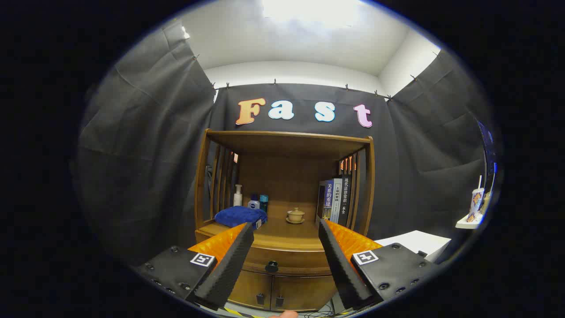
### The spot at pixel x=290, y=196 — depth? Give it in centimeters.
80.3 cm

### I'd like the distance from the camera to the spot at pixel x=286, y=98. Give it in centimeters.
150.2 cm

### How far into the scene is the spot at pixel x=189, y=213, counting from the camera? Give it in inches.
41.5 in

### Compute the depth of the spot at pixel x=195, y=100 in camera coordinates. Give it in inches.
42.7 in

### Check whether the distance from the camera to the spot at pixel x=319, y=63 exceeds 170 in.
no

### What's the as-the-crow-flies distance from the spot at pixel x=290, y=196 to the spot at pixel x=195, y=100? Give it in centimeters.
134.4 cm

